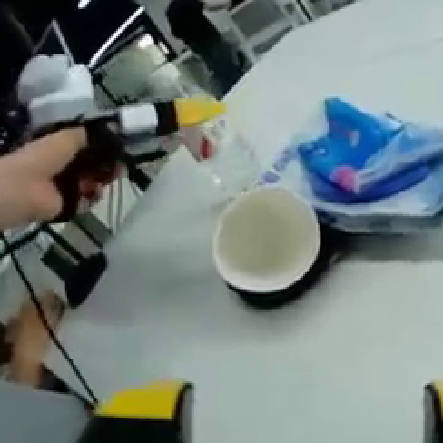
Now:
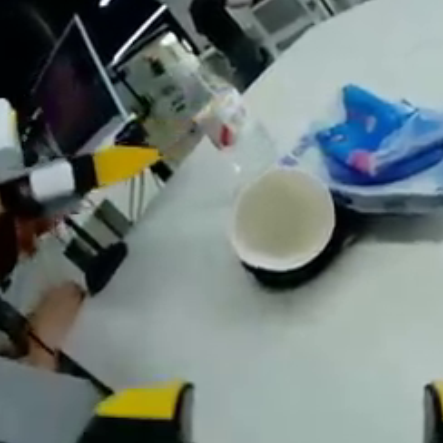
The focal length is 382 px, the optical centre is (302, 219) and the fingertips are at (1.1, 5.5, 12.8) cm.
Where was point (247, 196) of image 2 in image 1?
[230, 216]
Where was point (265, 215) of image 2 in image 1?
[249, 236]
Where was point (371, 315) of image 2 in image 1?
[359, 335]
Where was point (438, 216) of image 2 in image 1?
[424, 236]
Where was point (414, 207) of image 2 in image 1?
[400, 227]
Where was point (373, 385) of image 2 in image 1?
[364, 405]
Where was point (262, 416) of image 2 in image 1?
[254, 437]
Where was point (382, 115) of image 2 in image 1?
[366, 129]
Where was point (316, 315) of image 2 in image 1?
[304, 335]
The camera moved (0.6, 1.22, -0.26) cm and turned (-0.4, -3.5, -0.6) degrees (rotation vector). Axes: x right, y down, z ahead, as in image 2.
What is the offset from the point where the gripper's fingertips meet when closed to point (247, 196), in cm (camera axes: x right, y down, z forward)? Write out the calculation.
Match in image 1: (230, 216)
Lens distortion: small
Corrected for the turn = (230, 216) rotated by (0.4, 3.5, 0.6) degrees = (254, 213)
Disparity in y = 213 - 196 = 17 px
Pixels from centre = 213 - 219 = -6 px
Depth = (focal length · move down - pixels from centre · move ahead) / disparity = (382 · 1.22 - (-6) · (-0.26)) / 17 = (466.04 - 1.56) / 17 = 464.48 / 17 = 27.3 cm
Right of the camera = (x - centre x) · depth / focal length = (247 - 302) · 27.3 / 382 = -3.9 cm
Down from the camera = (y - centre y) · depth / focal length = (196 - 219) · 27.3 / 382 = -1.6 cm
Offset = (right, down, depth) - fingertips = (-3.9, -1.6, 27.3) - (1.1, 5.5, 12.8) = (-5.0, -7.1, 14.5) cm
Between the fingers? no
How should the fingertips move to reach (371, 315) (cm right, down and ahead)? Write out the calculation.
Match in image 1: (359, 335)
Lens distortion: too large to triangulate
Estimated depth ≈ 23.0 cm
Right of the camera ≈ 4.3 cm
Down from the camera ≈ 6.0 cm
Offset = (right, down, depth) - fingertips = (4.3, 6.0, 23.0) - (1.1, 5.5, 12.8) = (3.2, 0.5, 10.2) cm
Between the fingers? no
